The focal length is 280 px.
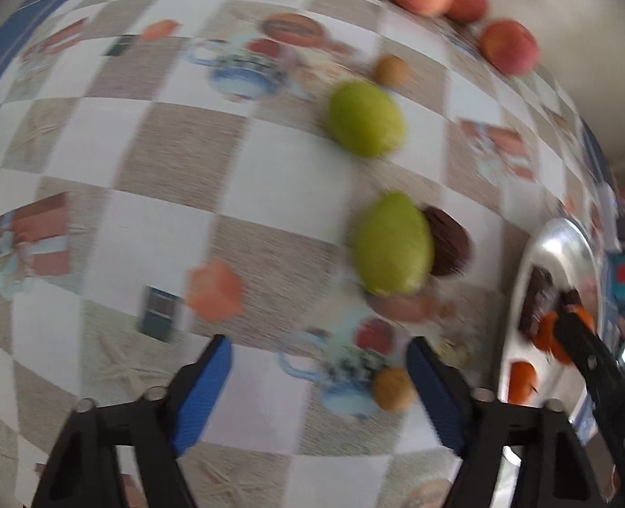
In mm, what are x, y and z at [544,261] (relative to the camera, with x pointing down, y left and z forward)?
(5, -216, 190)

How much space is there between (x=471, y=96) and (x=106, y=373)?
0.328 metres

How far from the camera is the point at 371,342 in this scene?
141 millimetres

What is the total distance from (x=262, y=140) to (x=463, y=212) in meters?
0.139

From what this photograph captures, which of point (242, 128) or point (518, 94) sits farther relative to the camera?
point (518, 94)

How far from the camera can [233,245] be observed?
13.1 cm

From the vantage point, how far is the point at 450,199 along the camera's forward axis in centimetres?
16.7

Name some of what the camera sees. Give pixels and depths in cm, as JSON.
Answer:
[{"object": "green pears", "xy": [391, 244], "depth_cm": 11.7}, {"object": "small round brown fruit", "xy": [391, 389], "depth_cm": 12.4}]

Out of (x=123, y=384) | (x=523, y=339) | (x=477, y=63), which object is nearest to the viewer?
(x=123, y=384)

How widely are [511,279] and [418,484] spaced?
0.565 ft

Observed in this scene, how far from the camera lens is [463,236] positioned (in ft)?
0.436

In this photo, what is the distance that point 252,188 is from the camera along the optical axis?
0.449 feet

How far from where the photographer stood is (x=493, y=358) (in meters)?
0.164

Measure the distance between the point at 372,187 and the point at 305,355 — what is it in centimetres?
10.0

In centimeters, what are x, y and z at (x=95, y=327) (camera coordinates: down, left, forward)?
(3.7, 11.4, 10.8)

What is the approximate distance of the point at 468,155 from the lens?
0.175 meters

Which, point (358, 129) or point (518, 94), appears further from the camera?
point (518, 94)

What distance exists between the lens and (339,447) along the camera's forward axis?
130 millimetres
